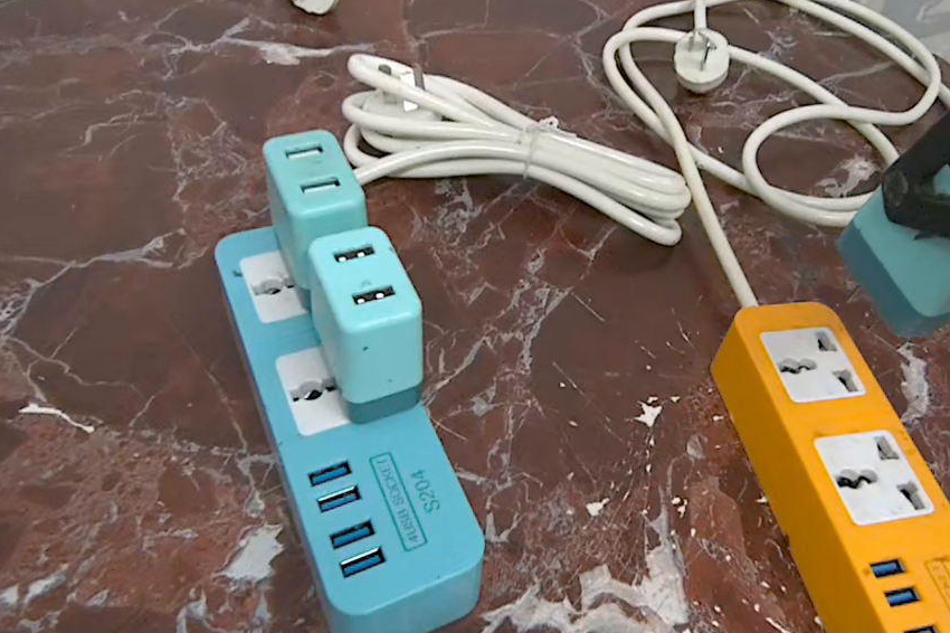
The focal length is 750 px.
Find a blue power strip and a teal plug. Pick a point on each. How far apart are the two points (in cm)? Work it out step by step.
Blue power strip: pixel (390, 529), depth ≈ 23.1 cm
Teal plug: pixel (315, 194), depth ≈ 25.0 cm
Gap in the image plane ≈ 10.4 cm
Depth gap = 25.0 − 23.1 = 1.9 cm
Distance = √(gap in the image plane² + depth gap²) = √(10.4² + 1.9²) = 10.6 cm
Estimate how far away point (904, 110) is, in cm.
50.9
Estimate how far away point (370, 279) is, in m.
0.23
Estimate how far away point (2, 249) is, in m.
0.31
